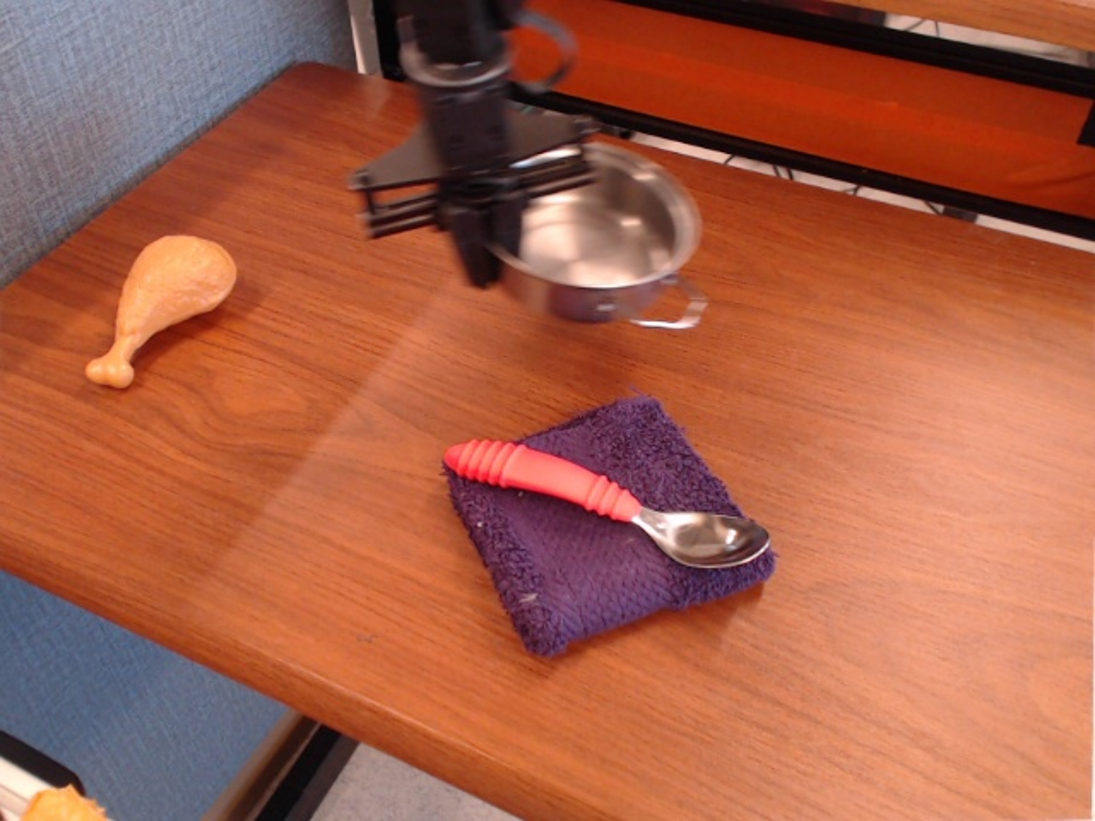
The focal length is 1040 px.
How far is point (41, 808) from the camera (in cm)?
24.5
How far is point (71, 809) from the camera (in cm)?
24.4
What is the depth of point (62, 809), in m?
0.244
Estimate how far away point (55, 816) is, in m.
0.243
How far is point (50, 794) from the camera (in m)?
0.247
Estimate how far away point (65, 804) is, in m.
0.245
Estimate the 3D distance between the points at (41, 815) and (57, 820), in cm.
0.4
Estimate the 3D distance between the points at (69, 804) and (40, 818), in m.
0.007
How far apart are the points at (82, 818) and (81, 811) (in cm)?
0.2
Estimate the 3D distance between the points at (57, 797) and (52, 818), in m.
0.005
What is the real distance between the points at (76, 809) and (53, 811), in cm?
0.5
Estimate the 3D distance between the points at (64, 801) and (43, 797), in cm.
0.5
